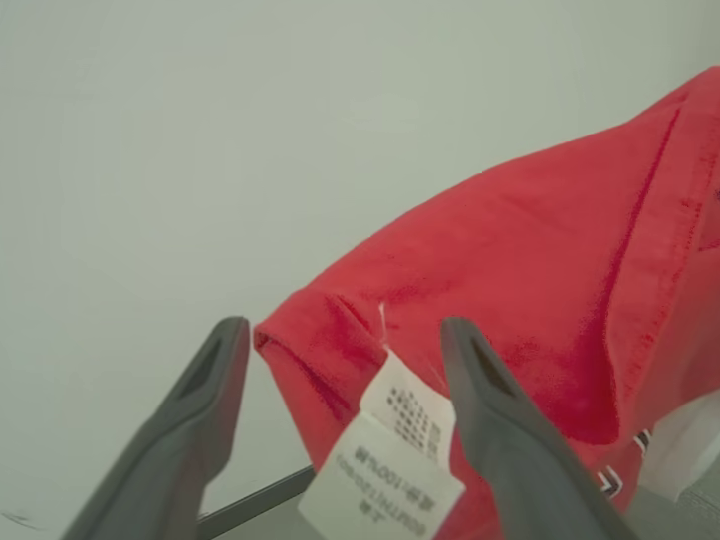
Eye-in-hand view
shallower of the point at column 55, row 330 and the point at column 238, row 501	point at column 55, row 330
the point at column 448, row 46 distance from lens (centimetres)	58.9
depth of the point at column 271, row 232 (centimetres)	55.0
